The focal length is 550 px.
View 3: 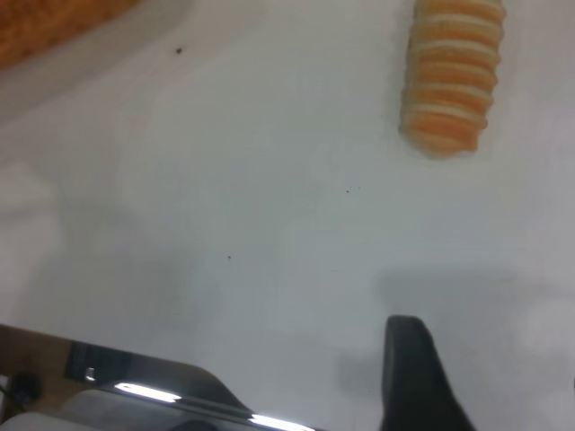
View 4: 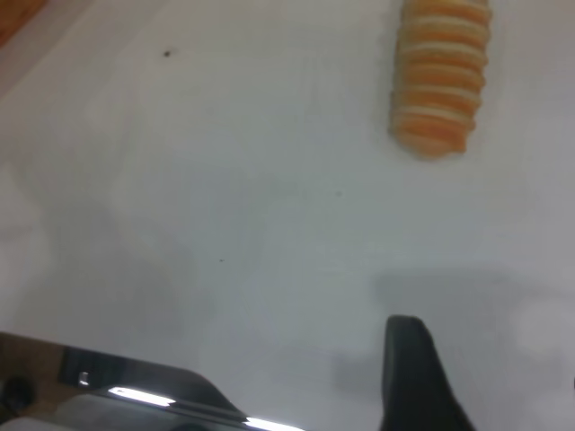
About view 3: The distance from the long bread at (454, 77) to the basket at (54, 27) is 315 mm.
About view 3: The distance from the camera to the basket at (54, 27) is 447 mm.
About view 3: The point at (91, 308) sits 431 mm from the camera.
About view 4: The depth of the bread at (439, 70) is 373 mm.
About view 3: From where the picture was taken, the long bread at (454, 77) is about 371 mm away.
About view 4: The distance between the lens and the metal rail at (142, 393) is 416 mm.
